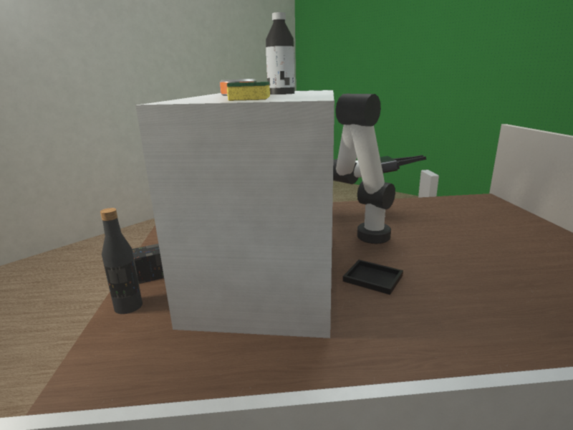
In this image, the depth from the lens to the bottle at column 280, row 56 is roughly 79.8 centimetres.
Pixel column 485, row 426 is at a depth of 48.0 centimetres.
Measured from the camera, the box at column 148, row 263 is 90.8 centimetres away.
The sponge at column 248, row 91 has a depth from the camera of 62.2 centimetres.
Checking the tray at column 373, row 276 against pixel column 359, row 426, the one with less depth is pixel column 359, row 426.
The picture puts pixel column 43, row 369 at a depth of 180.3 centimetres.
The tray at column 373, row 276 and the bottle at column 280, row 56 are 56.3 centimetres apart.
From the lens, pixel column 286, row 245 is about 64.6 centimetres away.
